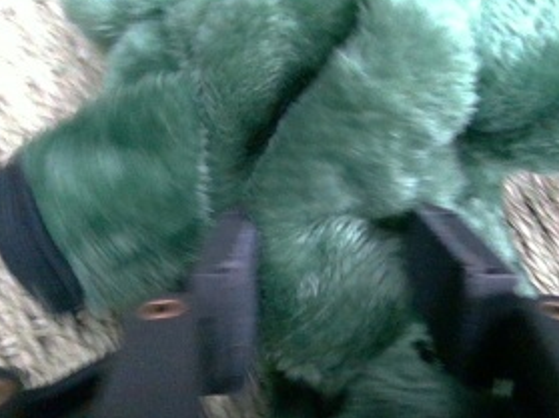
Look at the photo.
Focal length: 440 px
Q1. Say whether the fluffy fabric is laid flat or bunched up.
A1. Bunched up.

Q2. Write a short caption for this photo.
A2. Dark gripper fingers reach toward a fuzzy green fabric item on a beige, carpet-like surface.

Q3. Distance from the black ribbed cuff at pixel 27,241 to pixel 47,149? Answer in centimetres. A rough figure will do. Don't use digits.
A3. Two centimetres.

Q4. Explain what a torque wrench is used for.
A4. It tightens nuts and bolts to a specific, set amount of turning force.

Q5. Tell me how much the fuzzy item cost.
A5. Can't tell from the photo.

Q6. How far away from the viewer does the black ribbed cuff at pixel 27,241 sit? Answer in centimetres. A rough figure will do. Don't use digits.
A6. Ten centimetres.

